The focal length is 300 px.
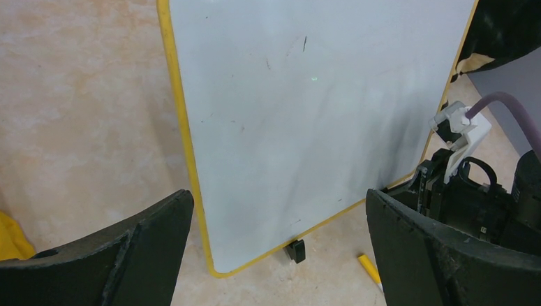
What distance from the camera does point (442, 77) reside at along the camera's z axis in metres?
0.368

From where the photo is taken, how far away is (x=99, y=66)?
39.2cm

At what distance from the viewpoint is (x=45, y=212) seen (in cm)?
30.9

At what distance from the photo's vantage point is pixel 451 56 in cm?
35.3

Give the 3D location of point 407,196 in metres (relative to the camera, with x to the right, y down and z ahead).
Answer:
(0.170, 0.054, 0.367)

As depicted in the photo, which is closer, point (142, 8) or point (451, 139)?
point (451, 139)

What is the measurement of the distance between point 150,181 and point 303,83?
21.9 centimetres

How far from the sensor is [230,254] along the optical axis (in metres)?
0.296

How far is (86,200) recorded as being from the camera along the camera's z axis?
32.5 centimetres

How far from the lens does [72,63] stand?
0.382 meters

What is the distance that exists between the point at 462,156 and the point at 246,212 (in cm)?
22.4

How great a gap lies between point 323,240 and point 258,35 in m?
0.283

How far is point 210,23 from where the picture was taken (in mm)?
180

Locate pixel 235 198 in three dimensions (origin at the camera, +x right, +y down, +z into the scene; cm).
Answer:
(-3.0, 4.0, 26.3)

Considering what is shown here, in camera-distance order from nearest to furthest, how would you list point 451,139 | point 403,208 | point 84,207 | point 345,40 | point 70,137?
1. point 403,208
2. point 345,40
3. point 451,139
4. point 84,207
5. point 70,137

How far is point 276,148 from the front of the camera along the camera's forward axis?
10.33 inches

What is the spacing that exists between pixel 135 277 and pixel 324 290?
0.324 metres

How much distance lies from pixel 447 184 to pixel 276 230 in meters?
0.191

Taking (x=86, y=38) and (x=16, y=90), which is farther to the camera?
(x=86, y=38)

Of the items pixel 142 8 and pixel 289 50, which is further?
pixel 142 8

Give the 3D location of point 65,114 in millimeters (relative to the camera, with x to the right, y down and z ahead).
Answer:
(-239, -45, 354)

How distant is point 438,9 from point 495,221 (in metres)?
0.219

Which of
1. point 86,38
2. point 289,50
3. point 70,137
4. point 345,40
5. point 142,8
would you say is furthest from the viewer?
point 142,8
